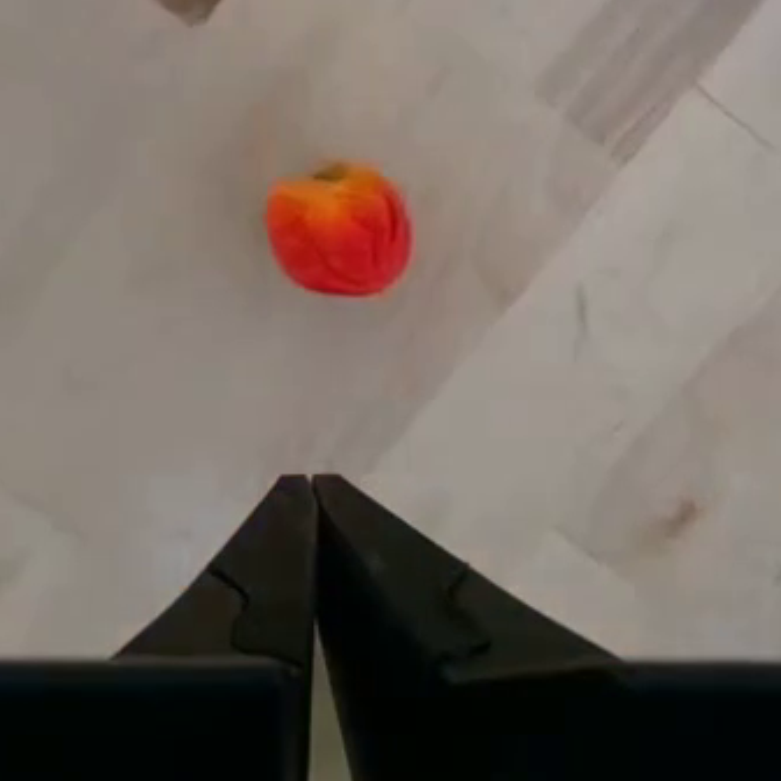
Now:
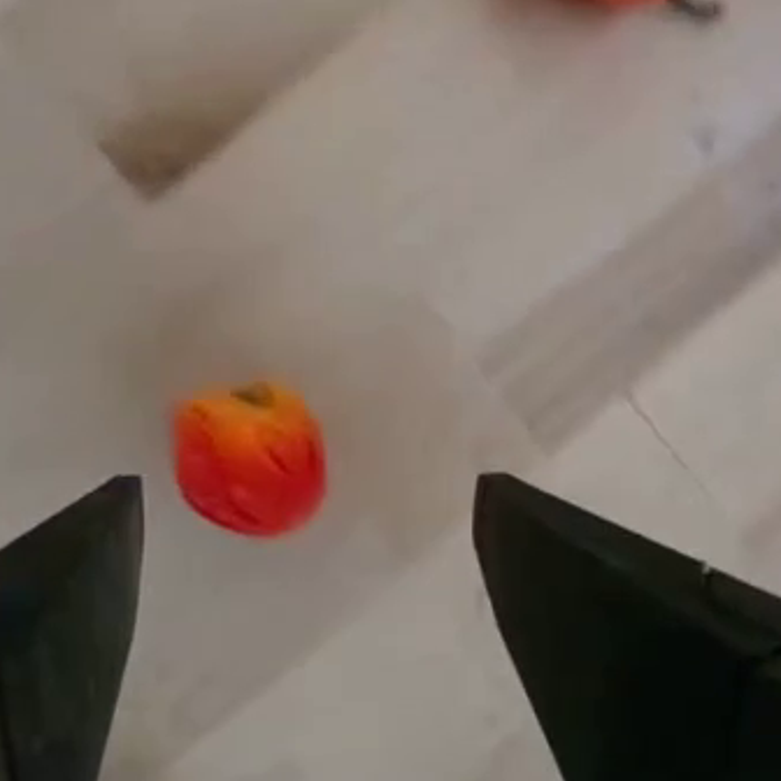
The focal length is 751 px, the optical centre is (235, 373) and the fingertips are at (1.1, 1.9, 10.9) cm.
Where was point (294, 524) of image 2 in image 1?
[391, 279]
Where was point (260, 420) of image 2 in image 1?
[339, 191]
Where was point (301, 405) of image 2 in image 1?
[374, 172]
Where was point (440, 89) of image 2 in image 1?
out of view
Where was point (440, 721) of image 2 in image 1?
[569, 434]
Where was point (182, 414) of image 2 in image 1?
[270, 203]
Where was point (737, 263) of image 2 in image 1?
out of view
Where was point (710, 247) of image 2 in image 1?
out of view
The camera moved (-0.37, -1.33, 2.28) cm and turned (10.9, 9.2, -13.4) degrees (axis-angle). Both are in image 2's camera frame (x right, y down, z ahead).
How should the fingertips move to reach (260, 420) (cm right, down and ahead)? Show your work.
Same point in image 1: (339, 191)
Lens distortion: small
Corrected for the turn = (339, 191) rotated by (-10.9, -9.2, 13.4) degrees = (239, 352)
Shift in y = 352 - 420 = -68 px
Pixels from centre = 352 - 373 = -21 px
Depth = (focal length * move down - pixels from centre * move ahead) / shift = (751 * (-1.33) - (-21) * 2.28) / (-68) = (-998.83 - (-47.88)) / (-68) = -950.95 / (-68) = 14.0 cm
Right of the camera = (x - centre x) * depth / focal length = (260 - 235) * 14.0 / 751 = 0.5 cm
Down from the camera = (y - centre y) * depth / focal length = (420 - 373) * 14.0 / 751 = 0.9 cm
Offset = (right, down, depth) - fingertips = (0.5, 0.9, 14.0) - (1.1, 1.9, 10.9) = (-0.6, -1.0, 3.1) cm
Between the fingers? no
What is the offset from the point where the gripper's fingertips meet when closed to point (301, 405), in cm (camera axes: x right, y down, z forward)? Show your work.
Same point in image 1: (374, 172)
Lens distortion: small
Corrected for the turn = (374, 172) rotated by (-10.9, -9.2, 13.4) degrees = (275, 343)
Shift in y = 343 - 405 = -62 px
Pixels from centre = 343 - 373 = -30 px
Depth = (focal length * move down - pixels from centre * move ahead) / shift = (751 * (-1.33) - (-30) * 2.28) / (-62) = (-998.83 - (-68.4)) / (-62) = -930.43 / (-62) = 15.0 cm
Right of the camera = (x - centre x) * depth / focal length = (301 - 235) * 15.0 / 751 = 1.3 cm
Down from the camera = (y - centre y) * depth / focal length = (405 - 373) * 15.0 / 751 = 0.6 cm
Offset = (right, down, depth) - fingertips = (1.3, 0.6, 15.0) - (1.1, 1.9, 10.9) = (0.2, -1.3, 4.1) cm
Between the fingers? no
